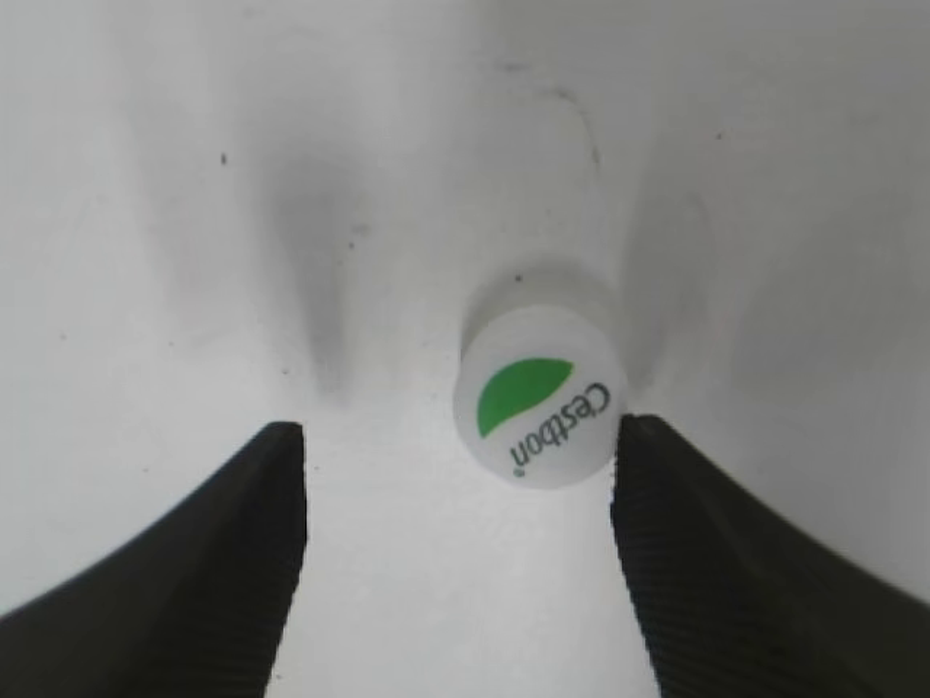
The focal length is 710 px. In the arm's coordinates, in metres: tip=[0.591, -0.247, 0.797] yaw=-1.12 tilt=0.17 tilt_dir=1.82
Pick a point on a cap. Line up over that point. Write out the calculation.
Cap: at (541, 394)
Spot straight below the gripper: (464, 459)
Offset right in the picture ≈ 0.014 m
Offset up in the picture ≈ 0.014 m
Picture right, in the arm's axes = (cos(yaw), sin(yaw)) = (cos(-1.12), sin(-1.12)) = (0.436, -0.900)
Picture up, in the arm's axes = (-sin(yaw), cos(yaw)) = (0.900, 0.436)
Move = offset right · picture right + offset up · picture up = 0.014 · (0.436, -0.900) + 0.014 · (0.900, 0.436) = (0.019, -0.006) m
Goal = tip + move = (0.591, -0.247) + (0.019, -0.006) = (0.610, -0.253) m
Length of the move = √(0.019² + (-0.006)²) = 0.01992 m
Lined up before the move (within 0.02 m)? 0.01992 < 0.02, so yes
